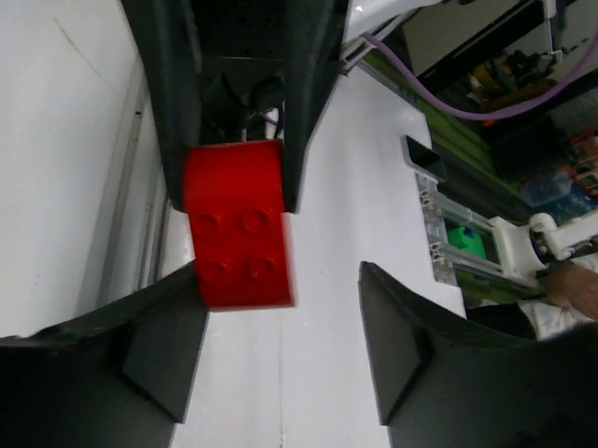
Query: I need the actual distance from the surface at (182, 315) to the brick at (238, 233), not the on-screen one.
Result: 3.1cm
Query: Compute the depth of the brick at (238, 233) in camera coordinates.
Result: 11.8cm
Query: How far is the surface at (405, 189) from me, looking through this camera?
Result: 73.7cm
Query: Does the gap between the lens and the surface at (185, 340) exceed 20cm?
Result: no
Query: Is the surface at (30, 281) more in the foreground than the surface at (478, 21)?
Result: yes
